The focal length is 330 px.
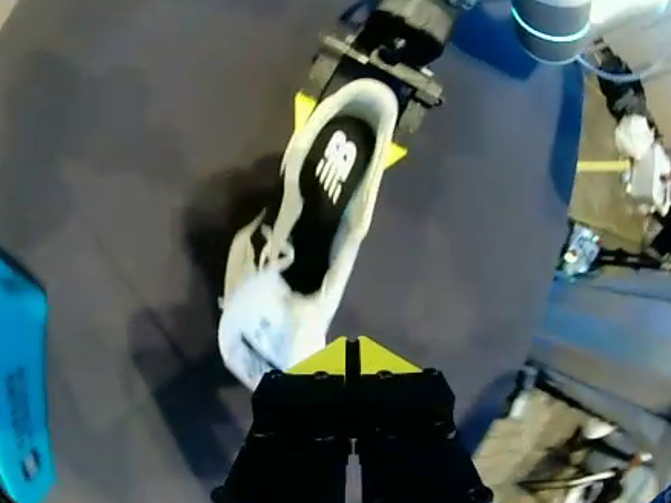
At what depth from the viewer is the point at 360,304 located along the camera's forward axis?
353mm

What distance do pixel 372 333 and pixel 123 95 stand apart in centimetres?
39.2

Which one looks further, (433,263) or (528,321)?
(528,321)

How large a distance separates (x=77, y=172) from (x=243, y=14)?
10.45 inches

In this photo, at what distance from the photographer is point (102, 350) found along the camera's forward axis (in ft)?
0.978

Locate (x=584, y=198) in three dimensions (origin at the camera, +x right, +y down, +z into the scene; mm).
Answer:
(1366, -253, 1388)

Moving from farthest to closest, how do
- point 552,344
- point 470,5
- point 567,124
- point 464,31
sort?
point 552,344, point 567,124, point 464,31, point 470,5

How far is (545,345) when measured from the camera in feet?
2.170

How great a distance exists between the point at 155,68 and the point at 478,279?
464 mm

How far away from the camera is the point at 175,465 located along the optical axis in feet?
1.068

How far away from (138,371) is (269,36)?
413 mm

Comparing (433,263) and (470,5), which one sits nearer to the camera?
(470,5)

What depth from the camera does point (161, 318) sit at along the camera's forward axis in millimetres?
311

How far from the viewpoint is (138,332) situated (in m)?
0.307

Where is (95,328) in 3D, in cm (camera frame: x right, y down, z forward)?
(-27.8, 9.8, 29.5)

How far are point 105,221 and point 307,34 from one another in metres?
0.311

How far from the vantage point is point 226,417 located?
0.334 m

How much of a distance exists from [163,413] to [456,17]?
0.527 m

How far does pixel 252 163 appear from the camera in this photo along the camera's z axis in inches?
12.46

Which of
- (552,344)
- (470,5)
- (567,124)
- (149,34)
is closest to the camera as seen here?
(470,5)

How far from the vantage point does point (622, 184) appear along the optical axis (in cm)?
148.0

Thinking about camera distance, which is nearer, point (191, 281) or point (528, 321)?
point (191, 281)

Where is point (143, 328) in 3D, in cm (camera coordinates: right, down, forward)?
(-21.2, 9.1, 30.8)
